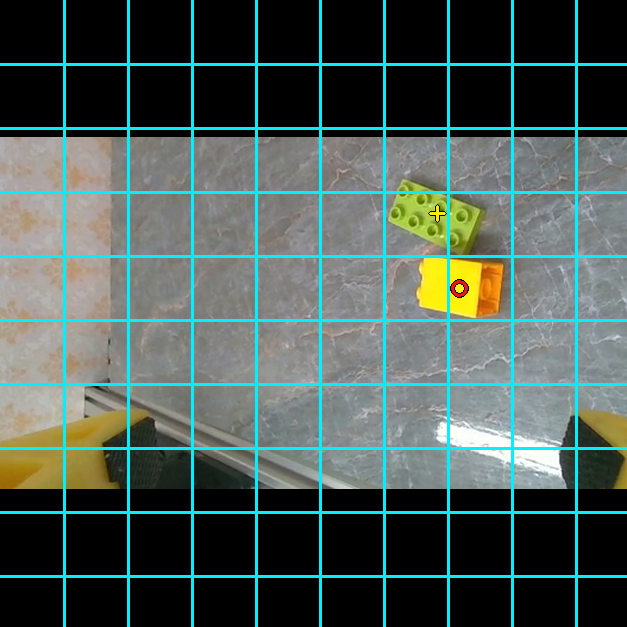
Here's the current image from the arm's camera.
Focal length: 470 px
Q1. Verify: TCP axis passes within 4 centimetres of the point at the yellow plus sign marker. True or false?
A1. false

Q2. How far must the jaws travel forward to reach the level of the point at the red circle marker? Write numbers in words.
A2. sixteen centimetres

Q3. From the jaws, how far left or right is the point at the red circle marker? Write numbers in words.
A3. right by six centimetres

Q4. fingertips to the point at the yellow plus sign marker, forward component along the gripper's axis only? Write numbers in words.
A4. twenty-one centimetres

